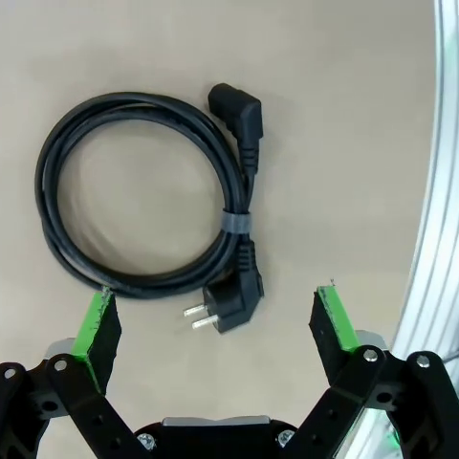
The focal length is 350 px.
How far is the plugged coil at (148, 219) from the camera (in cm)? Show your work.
Real size ~ 14.2 cm
Edge pixels: (148, 93), (149, 298)
Size in the image = sqrt((149 - 148)**2 + (298 - 93)**2) = 205 px
Depth = focal length * real size / size in the image = 350 * 14.2 / 205 = 24.2 cm
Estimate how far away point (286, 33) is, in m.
0.212
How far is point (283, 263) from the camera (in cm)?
25.0
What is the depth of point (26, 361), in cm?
28.0
